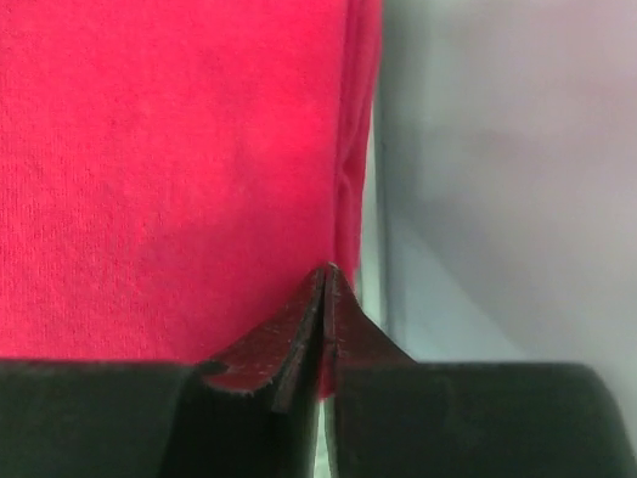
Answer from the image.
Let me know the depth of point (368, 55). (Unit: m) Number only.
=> 0.154
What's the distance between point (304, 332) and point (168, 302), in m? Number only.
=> 0.057
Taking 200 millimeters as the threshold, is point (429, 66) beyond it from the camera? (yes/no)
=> No.
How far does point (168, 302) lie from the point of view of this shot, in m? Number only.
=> 0.137
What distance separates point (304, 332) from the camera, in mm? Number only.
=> 96
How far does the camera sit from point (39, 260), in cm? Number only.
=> 12.2
